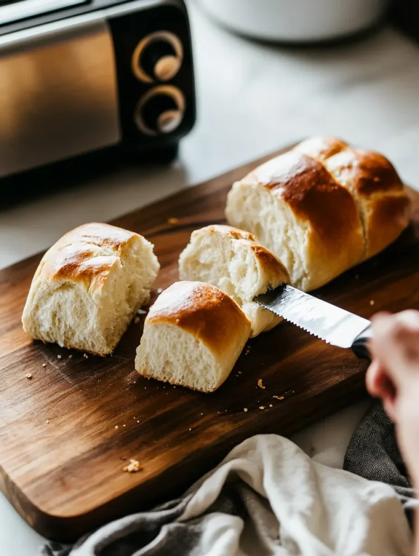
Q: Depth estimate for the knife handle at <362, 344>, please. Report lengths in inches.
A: 30.8 inches
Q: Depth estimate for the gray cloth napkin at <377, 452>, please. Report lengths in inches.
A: 32.6 inches
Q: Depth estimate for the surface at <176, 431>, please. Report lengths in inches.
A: 32.6 inches
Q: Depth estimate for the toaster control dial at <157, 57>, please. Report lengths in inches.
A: 39.2 inches
